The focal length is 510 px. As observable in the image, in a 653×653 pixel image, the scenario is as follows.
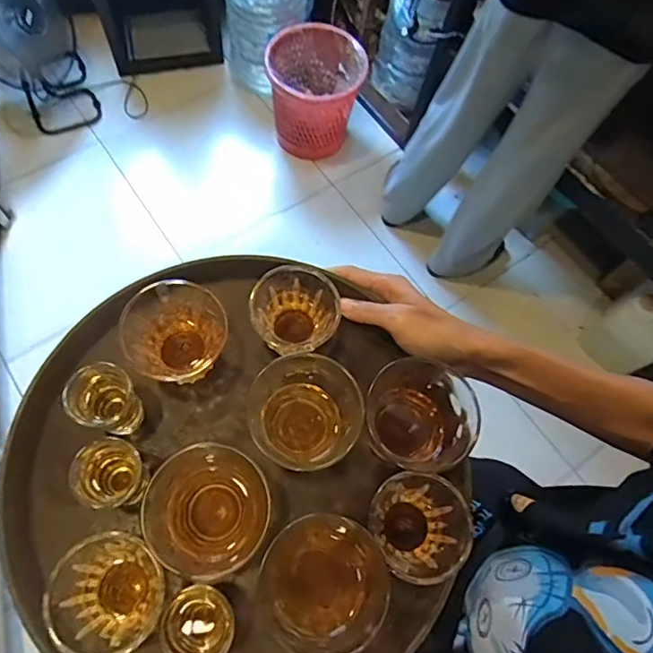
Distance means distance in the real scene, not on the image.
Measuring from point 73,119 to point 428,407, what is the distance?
190.4 centimetres

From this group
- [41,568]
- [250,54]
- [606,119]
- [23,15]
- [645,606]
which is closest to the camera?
[645,606]

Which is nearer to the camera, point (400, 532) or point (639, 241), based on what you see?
point (400, 532)

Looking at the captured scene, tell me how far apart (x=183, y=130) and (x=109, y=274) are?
785 millimetres

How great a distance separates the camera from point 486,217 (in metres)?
1.62

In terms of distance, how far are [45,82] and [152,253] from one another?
0.76 m

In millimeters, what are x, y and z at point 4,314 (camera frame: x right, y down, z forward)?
(-974, -35, 1507)

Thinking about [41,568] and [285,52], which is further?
[285,52]

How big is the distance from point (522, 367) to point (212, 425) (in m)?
0.26

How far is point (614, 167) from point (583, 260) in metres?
0.57

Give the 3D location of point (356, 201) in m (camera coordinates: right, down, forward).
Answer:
(0.103, -0.427, 1.754)

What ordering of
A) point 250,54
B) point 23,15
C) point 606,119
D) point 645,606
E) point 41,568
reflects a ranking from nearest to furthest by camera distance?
point 645,606, point 41,568, point 606,119, point 23,15, point 250,54

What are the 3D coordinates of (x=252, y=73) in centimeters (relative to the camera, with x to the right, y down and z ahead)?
(-27.2, -92.0, 184.4)

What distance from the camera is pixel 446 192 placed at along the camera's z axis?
1.86m

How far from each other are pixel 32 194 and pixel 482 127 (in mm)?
1428

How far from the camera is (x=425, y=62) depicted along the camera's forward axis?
1718 millimetres

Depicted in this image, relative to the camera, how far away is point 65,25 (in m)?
1.59

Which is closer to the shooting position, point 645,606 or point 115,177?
point 645,606

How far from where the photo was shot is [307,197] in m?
1.75

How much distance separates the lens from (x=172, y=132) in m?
2.05

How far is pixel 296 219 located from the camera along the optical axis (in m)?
1.73

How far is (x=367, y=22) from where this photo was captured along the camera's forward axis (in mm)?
1969

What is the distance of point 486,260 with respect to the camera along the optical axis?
171.8 centimetres
